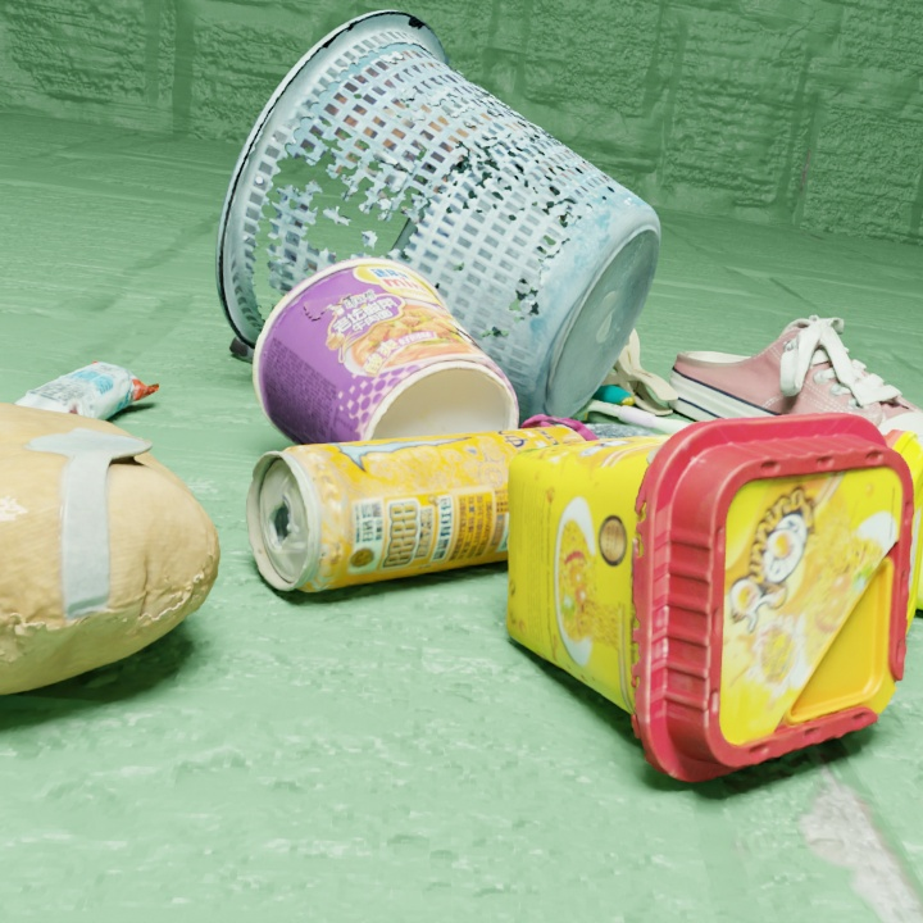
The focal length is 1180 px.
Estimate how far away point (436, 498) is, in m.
0.470
